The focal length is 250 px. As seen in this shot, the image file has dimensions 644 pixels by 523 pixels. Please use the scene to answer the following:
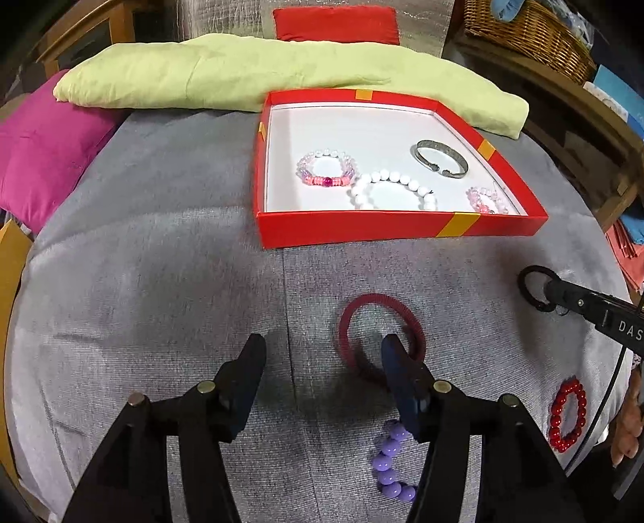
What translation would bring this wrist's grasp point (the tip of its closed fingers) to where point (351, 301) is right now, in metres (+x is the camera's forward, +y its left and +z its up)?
(0.010, -0.018, 0.020)

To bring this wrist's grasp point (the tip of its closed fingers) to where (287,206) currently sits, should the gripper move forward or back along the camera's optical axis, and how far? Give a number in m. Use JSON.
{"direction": "forward", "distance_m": 0.043}

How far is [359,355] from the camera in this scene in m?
0.125

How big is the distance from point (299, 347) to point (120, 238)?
179 mm

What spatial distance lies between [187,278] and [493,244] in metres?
0.236

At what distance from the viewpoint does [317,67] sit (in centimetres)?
25.9

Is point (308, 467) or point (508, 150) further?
point (508, 150)

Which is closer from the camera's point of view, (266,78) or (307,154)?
(307,154)

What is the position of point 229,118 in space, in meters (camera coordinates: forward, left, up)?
(0.277, 0.129, 0.222)

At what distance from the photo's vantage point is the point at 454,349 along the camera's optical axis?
0.126 metres

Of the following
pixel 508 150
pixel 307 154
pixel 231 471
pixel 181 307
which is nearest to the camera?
pixel 231 471

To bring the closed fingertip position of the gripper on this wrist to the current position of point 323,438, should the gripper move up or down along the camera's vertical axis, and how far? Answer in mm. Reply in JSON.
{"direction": "down", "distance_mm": 44}

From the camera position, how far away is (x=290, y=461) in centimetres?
9.5

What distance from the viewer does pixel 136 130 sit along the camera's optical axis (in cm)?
25.6

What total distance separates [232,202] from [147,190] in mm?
107

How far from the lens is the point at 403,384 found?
3.29 inches

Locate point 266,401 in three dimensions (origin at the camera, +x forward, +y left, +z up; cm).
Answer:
(11.0, 2.8, -6.2)

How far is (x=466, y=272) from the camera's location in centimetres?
15.5

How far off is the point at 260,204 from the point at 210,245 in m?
0.048

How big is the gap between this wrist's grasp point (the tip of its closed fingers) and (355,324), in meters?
0.021

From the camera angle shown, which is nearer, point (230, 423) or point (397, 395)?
point (230, 423)

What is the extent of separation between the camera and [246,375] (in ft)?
0.275

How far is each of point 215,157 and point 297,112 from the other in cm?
13.2

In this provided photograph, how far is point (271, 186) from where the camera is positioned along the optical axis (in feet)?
0.605

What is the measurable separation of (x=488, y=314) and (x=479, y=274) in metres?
0.033

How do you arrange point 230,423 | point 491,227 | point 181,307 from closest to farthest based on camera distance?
point 230,423
point 181,307
point 491,227

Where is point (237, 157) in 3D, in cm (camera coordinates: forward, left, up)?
(21.9, 8.5, 12.0)
